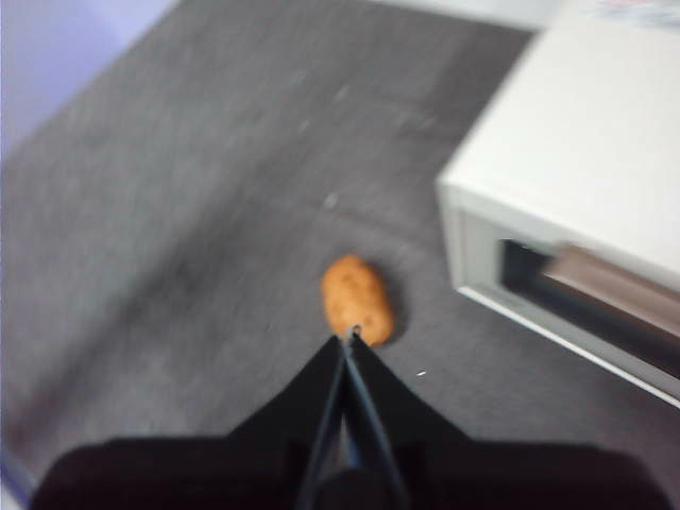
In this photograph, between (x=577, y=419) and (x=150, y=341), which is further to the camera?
(x=150, y=341)

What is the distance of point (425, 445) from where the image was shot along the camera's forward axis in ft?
0.201

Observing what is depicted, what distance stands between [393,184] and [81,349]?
1.319 feet

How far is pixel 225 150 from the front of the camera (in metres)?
0.647

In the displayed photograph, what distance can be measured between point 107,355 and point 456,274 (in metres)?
0.388

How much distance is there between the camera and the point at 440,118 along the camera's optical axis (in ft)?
1.954

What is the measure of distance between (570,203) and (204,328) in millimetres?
391

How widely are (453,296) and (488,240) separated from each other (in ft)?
0.474

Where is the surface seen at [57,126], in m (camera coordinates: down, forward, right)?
(-0.196, 0.746, -0.450)

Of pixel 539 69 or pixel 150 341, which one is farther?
pixel 150 341

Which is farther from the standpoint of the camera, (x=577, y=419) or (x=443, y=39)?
(x=443, y=39)

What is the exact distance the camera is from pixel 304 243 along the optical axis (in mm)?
549

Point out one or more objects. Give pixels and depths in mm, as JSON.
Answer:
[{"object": "table", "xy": [213, 276], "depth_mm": 553}]

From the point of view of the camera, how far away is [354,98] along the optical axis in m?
0.646

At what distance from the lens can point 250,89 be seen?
69.6 centimetres

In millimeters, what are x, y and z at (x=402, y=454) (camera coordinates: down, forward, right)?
(29, 69, 8)

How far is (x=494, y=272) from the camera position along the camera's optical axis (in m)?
0.389

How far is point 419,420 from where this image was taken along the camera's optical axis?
8.6cm
